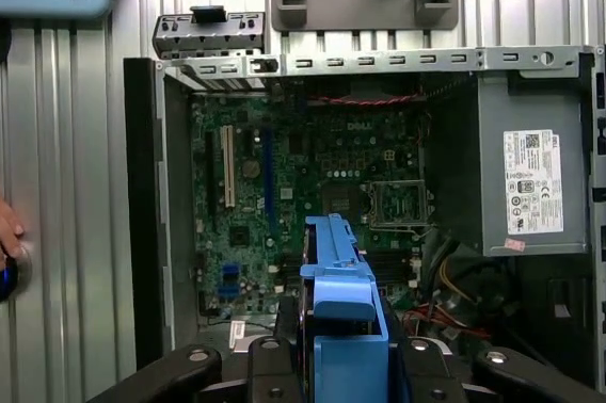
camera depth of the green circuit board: 454 mm.
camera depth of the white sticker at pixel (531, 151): 314 mm.
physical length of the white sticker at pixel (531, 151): 77 mm.
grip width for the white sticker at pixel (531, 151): 41 mm.
